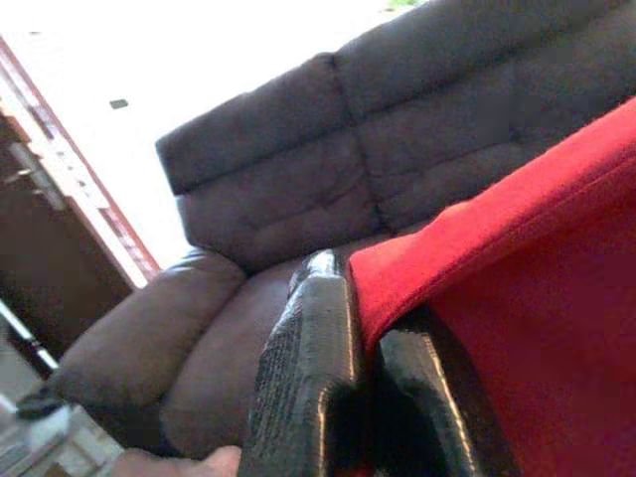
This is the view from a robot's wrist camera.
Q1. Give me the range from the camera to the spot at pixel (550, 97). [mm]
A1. Its depth is about 859 mm.

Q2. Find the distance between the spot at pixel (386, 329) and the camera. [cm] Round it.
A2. Estimated at 6 cm.

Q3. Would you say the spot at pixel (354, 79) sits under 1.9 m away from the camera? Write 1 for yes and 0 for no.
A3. 1

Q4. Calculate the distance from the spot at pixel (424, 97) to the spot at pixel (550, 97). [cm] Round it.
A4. 26 cm

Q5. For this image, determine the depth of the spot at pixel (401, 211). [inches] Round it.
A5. 38 in from the camera.

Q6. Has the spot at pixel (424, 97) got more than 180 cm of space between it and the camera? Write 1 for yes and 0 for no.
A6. 0

